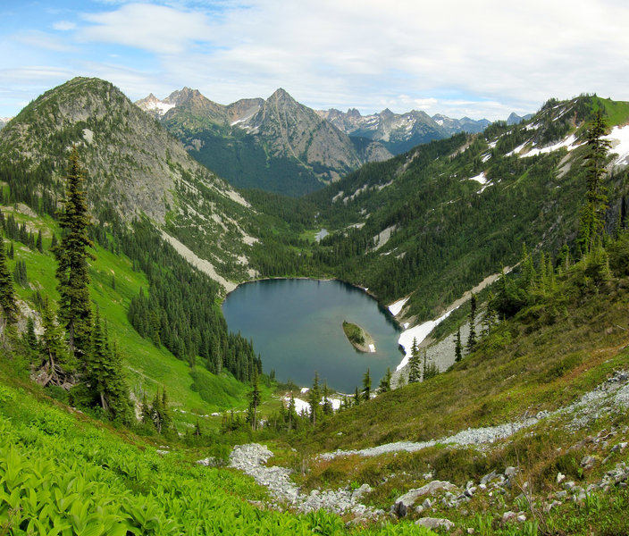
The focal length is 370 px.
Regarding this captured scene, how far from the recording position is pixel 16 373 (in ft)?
90.2

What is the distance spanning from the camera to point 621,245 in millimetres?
41156

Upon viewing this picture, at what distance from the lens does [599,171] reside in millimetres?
46688

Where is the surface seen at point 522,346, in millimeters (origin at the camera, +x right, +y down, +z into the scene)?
(20816, 7834, 37500)

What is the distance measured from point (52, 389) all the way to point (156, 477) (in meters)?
28.2

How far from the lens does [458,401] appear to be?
101ft

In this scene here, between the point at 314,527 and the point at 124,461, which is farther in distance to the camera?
the point at 124,461

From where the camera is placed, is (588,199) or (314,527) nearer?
(314,527)

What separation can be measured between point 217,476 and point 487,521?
13.8 m

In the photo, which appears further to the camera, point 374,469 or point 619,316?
point 619,316

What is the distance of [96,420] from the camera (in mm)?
26219

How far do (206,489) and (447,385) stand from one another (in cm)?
3339

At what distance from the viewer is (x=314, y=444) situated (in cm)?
3559

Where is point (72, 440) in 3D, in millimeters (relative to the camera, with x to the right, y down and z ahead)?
(-9087, 6500, 14070)

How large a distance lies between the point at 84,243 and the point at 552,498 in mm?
35720

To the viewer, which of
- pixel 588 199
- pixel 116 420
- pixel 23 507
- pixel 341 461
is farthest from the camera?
pixel 588 199

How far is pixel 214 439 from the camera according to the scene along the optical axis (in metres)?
37.7

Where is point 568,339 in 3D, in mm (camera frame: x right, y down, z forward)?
(21014, 5946, 30938)

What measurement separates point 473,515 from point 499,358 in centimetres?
3109

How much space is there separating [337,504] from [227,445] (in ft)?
49.8

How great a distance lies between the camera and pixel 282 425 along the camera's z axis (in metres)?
68.7

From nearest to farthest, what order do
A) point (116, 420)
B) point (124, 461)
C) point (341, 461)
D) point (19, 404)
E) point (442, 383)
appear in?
point (124, 461) < point (19, 404) < point (341, 461) < point (116, 420) < point (442, 383)

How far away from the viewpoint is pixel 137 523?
5.64 meters
